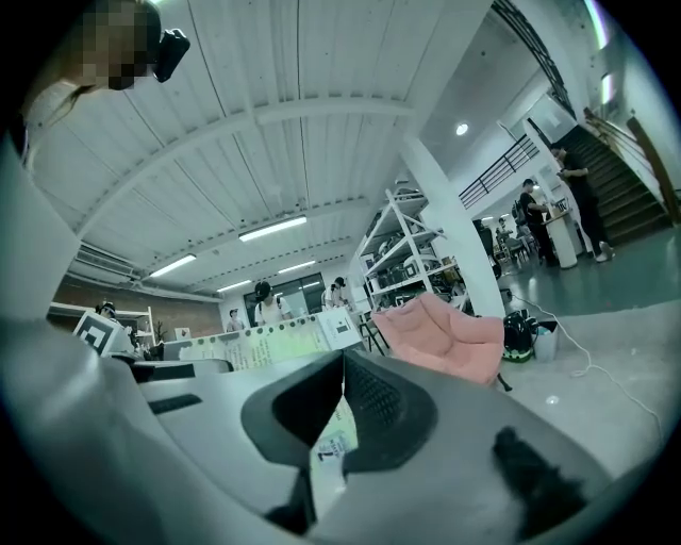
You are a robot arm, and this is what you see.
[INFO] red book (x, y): Not found.
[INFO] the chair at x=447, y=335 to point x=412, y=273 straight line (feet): 2.9
